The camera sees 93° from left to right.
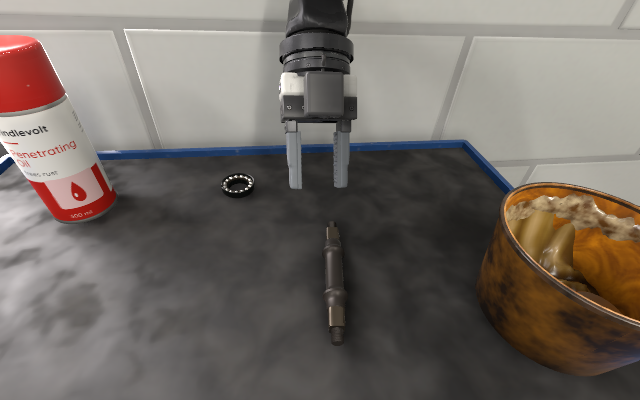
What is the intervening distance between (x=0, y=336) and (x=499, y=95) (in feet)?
2.15

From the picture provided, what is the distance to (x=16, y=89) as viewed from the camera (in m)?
0.25

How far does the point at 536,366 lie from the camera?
24.5 centimetres

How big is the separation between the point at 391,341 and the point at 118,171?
40.2cm

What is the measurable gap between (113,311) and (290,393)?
6.61 inches

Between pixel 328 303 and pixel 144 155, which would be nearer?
pixel 328 303

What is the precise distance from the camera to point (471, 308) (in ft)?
0.93

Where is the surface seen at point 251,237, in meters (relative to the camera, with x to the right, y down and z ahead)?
(-0.075, 0.041, 0.336)

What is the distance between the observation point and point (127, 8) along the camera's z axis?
352mm

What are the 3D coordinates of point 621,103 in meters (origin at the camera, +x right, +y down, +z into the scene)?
(0.524, -0.168, 0.534)

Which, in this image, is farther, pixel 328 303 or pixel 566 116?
pixel 566 116

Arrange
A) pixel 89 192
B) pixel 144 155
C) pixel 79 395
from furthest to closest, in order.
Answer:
pixel 144 155, pixel 89 192, pixel 79 395

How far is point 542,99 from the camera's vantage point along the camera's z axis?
1.661 ft

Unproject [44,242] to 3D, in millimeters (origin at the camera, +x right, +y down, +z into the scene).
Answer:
(-286, 44, 319)

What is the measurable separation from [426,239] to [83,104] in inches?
18.71

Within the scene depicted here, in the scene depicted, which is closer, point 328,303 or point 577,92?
point 328,303

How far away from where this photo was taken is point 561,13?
16.65 inches

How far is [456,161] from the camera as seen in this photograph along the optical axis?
475 millimetres

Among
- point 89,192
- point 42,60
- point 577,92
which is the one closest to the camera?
point 42,60

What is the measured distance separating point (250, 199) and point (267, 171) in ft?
0.21

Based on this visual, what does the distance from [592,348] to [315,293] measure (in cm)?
20.4

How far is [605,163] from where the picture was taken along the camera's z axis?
2.050 feet

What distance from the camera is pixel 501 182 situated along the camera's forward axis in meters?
0.42
